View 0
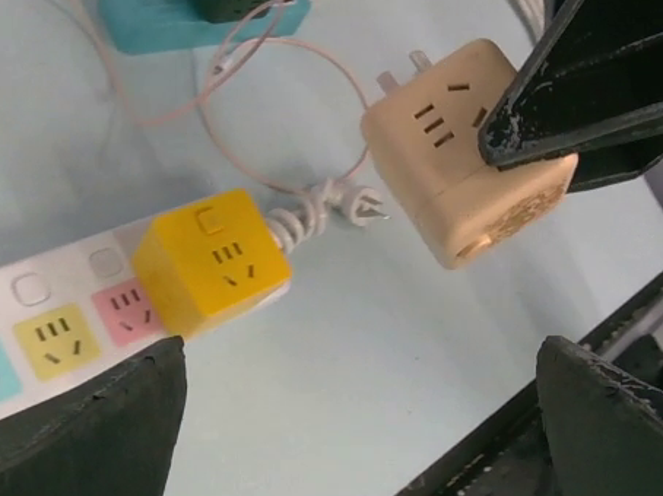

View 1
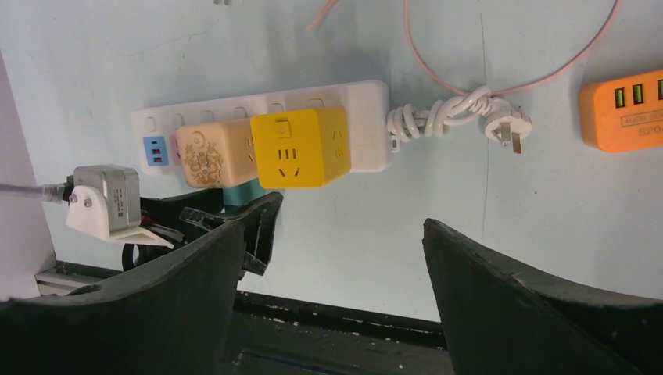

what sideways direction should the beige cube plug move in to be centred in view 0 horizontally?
left
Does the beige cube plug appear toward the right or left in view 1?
left
